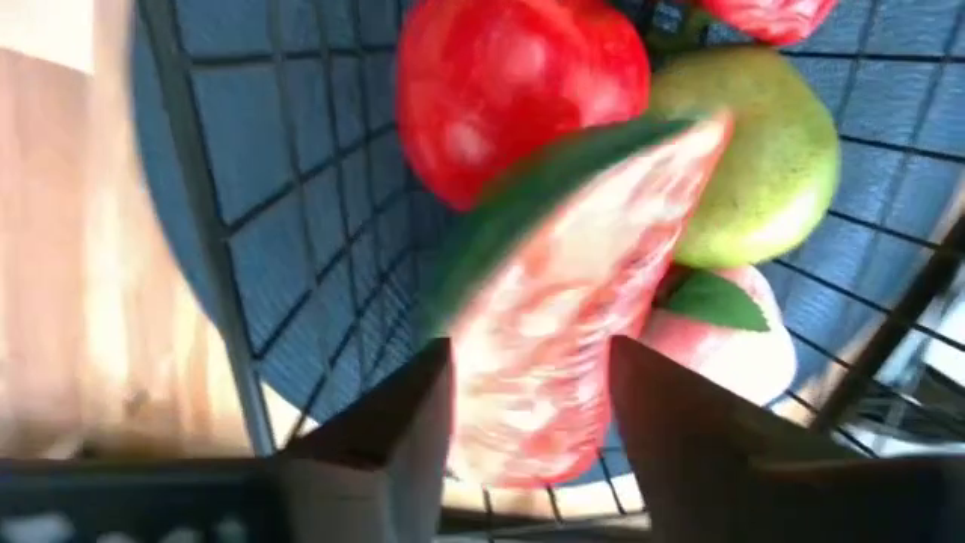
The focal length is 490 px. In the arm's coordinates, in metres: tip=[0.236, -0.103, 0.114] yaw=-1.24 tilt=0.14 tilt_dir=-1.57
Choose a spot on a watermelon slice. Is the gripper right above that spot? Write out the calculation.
Watermelon slice: at (554, 263)
Going straight down, the gripper lands at: (529, 330)
Offset right in the picture: about 0.005 m
Offset up in the picture: about 0.017 m
Picture right, in the arm's axes = (cos(yaw), sin(yaw)) = (cos(-1.24), sin(-1.24)) = (0.325, -0.946)
Picture up, in the arm's axes = (-sin(yaw), cos(yaw)) = (0.946, 0.325)
Move = offset right * picture right + offset up * picture up = 0.005 * (0.325, -0.946) + 0.017 * (0.946, 0.325) = (0.018, 0.001) m
New position = tip + move = (0.236, -0.103) + (0.018, 0.001) = (0.254, -0.102) m
Length of the move = sqrt(0.018^2 + 0.001^2) = 0.018 m
Lined up (within 0.02 m)? 0.018 < 0.02, so yes
